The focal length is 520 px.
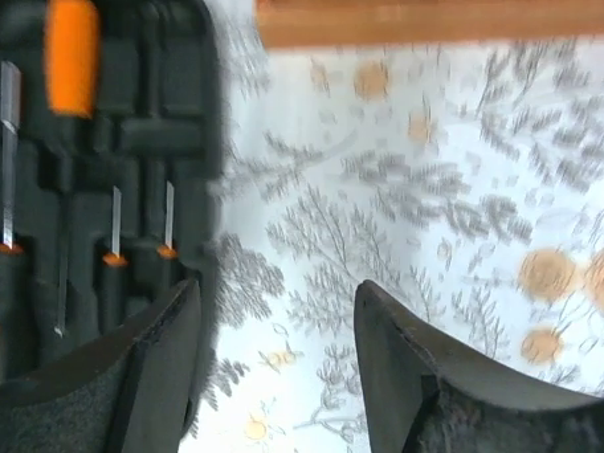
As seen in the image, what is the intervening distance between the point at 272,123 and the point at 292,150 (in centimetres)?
1.9

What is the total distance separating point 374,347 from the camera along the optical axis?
123 millimetres

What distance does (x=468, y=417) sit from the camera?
0.208 ft

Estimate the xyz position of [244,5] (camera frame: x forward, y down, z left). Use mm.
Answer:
(295, -126, 33)

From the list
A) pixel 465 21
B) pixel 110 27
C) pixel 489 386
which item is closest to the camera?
pixel 489 386

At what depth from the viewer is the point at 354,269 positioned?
293 millimetres

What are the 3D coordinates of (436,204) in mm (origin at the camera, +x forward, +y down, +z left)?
(290, -12, -74)

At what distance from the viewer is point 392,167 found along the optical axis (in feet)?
0.96

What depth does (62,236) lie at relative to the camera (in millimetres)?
278

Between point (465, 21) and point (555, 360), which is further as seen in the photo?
point (555, 360)

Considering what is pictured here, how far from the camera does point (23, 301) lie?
27.9 cm

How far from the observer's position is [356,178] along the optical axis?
29.3cm

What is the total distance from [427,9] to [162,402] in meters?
0.21

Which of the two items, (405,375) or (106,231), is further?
(106,231)

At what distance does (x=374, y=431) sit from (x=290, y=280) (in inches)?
6.82

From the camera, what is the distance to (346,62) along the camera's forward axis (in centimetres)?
29.2

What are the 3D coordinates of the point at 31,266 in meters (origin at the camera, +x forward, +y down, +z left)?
(0.280, 0.022, 0.151)

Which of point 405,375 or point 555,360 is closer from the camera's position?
point 405,375

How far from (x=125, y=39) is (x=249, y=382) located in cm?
20.4

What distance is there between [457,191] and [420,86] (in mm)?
61

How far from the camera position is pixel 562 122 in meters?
0.29

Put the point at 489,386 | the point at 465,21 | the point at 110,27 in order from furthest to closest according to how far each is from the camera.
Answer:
the point at 110,27 → the point at 465,21 → the point at 489,386

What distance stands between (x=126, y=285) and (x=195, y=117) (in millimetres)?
98
